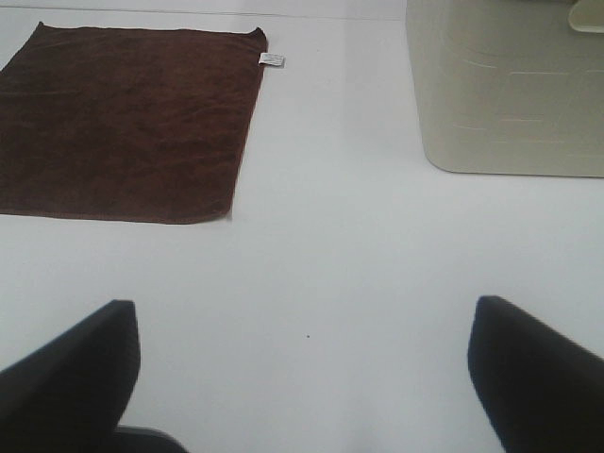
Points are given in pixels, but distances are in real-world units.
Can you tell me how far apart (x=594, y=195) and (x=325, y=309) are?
0.259 metres

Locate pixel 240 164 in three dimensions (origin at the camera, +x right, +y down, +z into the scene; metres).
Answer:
(-0.057, -0.042, 0.431)

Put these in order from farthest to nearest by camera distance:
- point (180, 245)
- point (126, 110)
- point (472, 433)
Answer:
point (126, 110)
point (180, 245)
point (472, 433)

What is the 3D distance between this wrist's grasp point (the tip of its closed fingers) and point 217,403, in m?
0.212

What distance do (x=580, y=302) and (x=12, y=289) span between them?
41.7cm

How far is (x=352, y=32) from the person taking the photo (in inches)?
22.41

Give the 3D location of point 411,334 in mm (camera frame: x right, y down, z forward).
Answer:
(77, 87, 332)

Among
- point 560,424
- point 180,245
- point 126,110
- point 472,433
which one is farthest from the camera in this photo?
point 126,110

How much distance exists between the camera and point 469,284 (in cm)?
35.7

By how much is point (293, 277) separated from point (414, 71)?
0.874 feet

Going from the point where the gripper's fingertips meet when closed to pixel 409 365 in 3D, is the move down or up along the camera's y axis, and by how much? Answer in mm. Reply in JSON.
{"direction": "down", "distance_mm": 73}

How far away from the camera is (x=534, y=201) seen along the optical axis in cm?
40.8

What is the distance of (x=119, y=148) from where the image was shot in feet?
1.432

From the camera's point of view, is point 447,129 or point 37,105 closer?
point 447,129

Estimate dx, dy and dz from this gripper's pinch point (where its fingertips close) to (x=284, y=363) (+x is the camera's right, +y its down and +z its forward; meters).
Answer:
(-0.012, 0.074, 0.205)

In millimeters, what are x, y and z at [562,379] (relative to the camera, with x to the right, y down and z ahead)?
(45, 30, 83)

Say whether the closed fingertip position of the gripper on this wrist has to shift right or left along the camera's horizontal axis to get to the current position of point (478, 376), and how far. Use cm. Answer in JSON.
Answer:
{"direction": "right", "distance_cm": 4.3}

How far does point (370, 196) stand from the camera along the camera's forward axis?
0.409 m

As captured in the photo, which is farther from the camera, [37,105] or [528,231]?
[37,105]

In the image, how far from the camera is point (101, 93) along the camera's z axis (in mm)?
485

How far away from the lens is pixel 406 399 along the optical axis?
306 mm

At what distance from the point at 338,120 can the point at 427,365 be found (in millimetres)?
252

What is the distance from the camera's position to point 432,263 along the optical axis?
368 mm

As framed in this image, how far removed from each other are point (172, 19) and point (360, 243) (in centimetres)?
39.0

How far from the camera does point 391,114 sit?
47.7 centimetres

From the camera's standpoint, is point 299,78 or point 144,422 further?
point 299,78

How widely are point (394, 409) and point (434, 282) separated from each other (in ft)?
0.327
